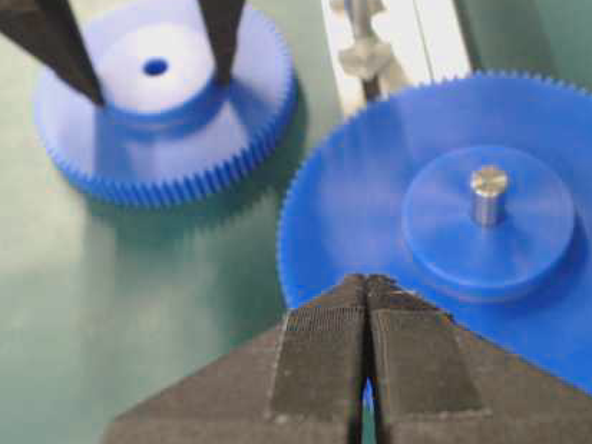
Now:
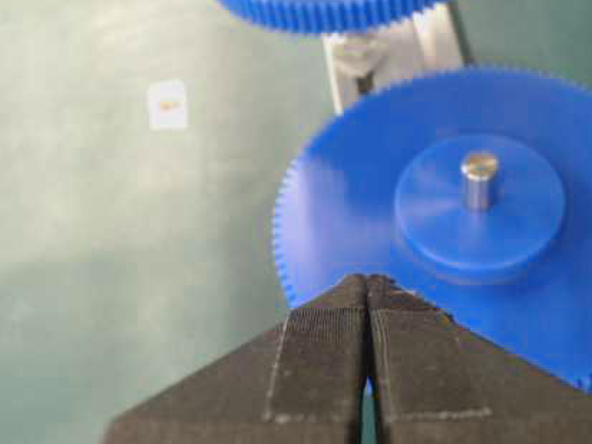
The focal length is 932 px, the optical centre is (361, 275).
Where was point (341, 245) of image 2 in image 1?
[346, 259]
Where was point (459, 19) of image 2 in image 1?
[467, 20]
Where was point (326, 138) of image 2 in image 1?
[331, 147]
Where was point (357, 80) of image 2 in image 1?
[363, 83]
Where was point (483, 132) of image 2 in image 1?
[492, 142]
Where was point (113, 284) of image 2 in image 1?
[114, 291]
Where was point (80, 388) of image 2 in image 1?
[80, 399]
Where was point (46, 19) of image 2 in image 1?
hidden
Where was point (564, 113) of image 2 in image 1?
[574, 124]
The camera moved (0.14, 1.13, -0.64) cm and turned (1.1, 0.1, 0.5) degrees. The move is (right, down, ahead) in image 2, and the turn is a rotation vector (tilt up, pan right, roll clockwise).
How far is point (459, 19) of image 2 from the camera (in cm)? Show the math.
Match in image 1: (467, 20)
Lens distortion: small
With the camera's turn undone = (467, 20) rotated by (-1.1, -0.1, -0.5) degrees = (463, 38)
Parallax in y = 38 - 19 = 19 px
Pixels from centre = 38 - 275 = -237 px
Depth = (focal length * move down - pixels from centre * move ahead) / parallax = (932 * 1.13 - (-237) * (-0.64)) / 19 = (1053.16 - 151.68) / 19 = 901.48 / 19 = 47.4 cm
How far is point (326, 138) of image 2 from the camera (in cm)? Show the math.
Match in image 1: (331, 147)
Lens distortion: small
With the camera's turn undone = (331, 147) rotated by (-1.1, -0.1, -0.5) degrees = (328, 165)
Parallax in y = 165 - 138 = 27 px
Pixels from centre = 165 - 275 = -110 px
Depth = (focal length * move down - pixels from centre * move ahead) / parallax = (932 * 1.13 - (-110) * (-0.64)) / 27 = (1053.16 - 70.4) / 27 = 982.76 / 27 = 36.4 cm
